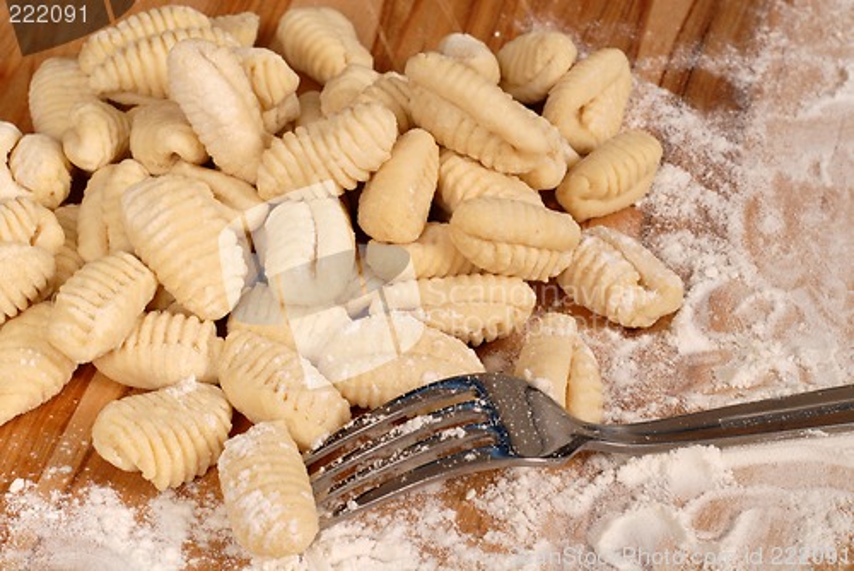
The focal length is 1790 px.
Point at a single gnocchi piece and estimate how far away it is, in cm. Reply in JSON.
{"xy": [391, 358], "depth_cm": 42.0}
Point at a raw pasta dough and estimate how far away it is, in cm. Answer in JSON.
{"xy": [164, 433], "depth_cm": 40.0}
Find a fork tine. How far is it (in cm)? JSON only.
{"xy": [414, 470], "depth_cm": 40.2}
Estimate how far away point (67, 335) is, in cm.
41.1
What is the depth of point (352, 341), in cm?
42.3
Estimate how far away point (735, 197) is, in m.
0.476
